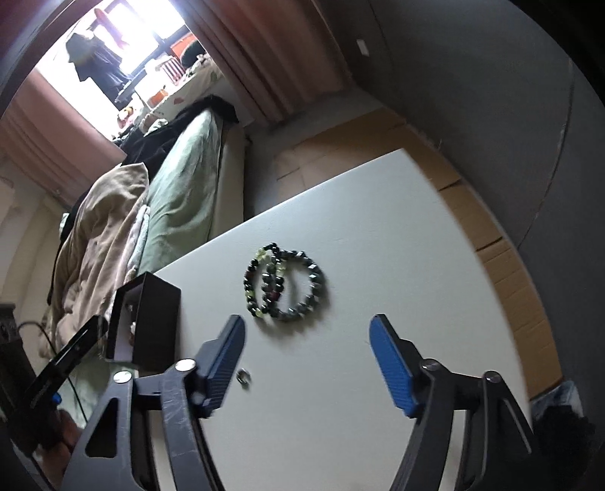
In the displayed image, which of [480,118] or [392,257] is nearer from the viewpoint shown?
[392,257]

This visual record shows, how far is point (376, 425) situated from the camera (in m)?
0.12

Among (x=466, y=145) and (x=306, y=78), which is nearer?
(x=466, y=145)

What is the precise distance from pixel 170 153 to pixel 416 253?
3.209ft

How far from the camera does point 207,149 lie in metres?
0.78

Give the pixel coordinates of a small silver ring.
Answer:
(244, 379)

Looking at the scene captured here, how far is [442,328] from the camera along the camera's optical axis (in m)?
0.14

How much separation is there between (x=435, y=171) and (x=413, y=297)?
76.5 cm

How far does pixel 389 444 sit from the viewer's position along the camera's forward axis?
0.371 ft

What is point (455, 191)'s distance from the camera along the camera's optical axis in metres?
0.64

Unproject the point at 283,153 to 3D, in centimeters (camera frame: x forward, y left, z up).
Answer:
(118.1, 12.3, 58.2)

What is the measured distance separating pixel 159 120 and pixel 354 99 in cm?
122.1

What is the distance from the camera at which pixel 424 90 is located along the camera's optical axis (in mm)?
567

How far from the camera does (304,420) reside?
0.486 ft

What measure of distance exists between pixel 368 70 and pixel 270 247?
1.25m

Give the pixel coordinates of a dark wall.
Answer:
(492, 94)

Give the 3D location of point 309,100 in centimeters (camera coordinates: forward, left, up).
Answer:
(126.9, -2.8, 104.8)

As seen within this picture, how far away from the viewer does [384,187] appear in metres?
0.21

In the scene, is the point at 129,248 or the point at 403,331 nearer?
the point at 403,331
